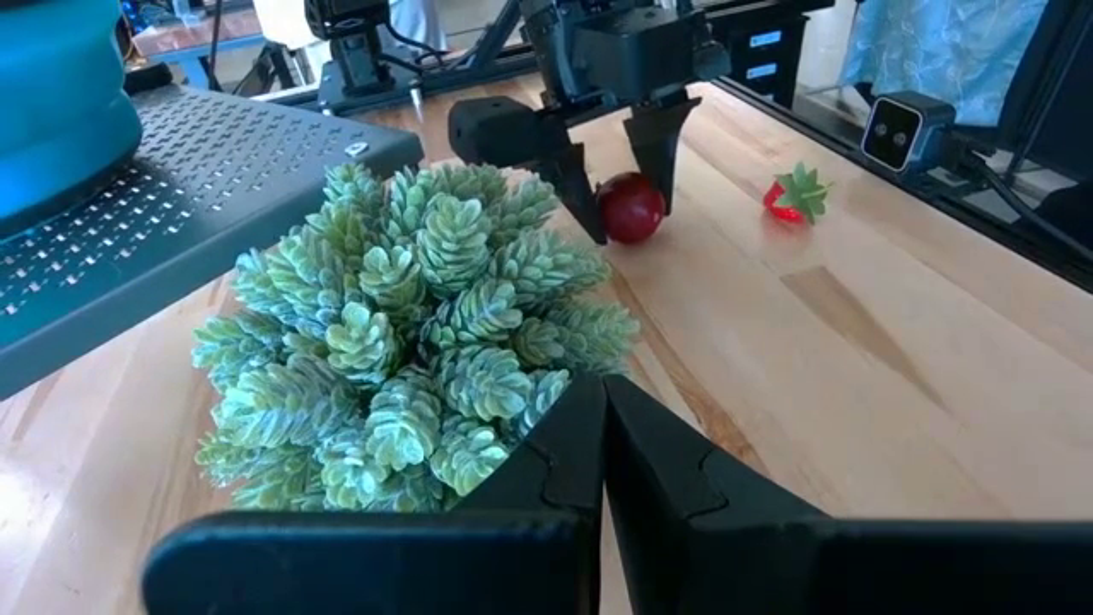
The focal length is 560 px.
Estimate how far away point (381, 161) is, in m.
0.23
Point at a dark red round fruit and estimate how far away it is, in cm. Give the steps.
Position in the image: (627, 197)
Opposite edges: (623, 175), (641, 239)
Size in pixels = √((641 − 623)² + (239 − 175)²) = 66 px
Actual size ≈ 4.6 cm
Depth = focal length × actual size / size in pixels = 560 × 4.6 / 66 = 39.0 cm
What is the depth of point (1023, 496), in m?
0.23
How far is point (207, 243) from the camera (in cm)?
18.7
